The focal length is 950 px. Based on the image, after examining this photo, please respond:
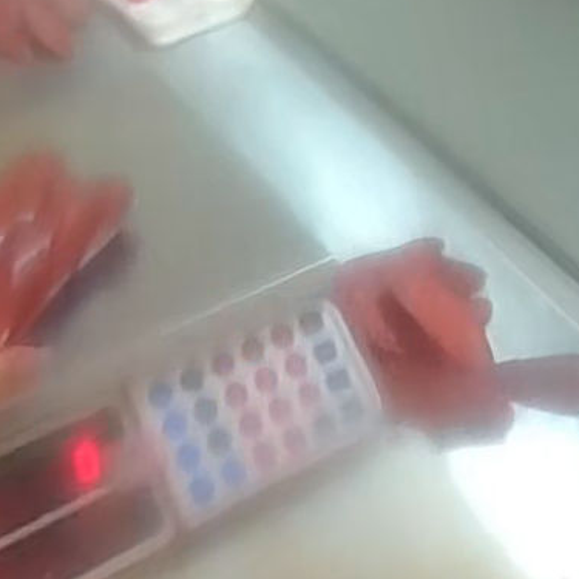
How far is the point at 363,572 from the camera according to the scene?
51.4 centimetres

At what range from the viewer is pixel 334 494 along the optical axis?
0.54 m

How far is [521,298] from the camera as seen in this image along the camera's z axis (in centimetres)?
68.8

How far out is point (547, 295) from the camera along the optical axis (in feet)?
2.26

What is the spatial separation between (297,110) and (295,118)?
0.051ft

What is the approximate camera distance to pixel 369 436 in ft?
1.82

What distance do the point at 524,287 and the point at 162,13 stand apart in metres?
0.46

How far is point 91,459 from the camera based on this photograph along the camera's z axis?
51.5 cm

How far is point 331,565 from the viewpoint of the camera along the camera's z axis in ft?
1.69

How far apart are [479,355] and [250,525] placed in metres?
0.18

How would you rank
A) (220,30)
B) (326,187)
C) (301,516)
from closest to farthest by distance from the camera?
1. (301,516)
2. (326,187)
3. (220,30)

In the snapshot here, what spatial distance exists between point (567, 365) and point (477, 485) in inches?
3.88

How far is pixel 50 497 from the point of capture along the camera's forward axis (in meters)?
0.51

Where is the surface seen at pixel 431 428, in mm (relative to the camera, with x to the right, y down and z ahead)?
(85, 81, 590)

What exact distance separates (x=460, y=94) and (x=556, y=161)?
16.6cm

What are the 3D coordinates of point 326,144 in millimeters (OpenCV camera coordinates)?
(32, -125, 809)

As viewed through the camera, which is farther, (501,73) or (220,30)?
(501,73)

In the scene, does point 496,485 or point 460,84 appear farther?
point 460,84

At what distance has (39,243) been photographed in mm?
521

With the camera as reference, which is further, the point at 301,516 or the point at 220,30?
the point at 220,30

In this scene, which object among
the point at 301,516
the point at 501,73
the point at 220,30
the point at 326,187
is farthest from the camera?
the point at 501,73

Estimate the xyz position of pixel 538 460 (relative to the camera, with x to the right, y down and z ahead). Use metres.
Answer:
(0.148, 0.100, 0.594)

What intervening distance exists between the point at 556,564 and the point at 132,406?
248 mm
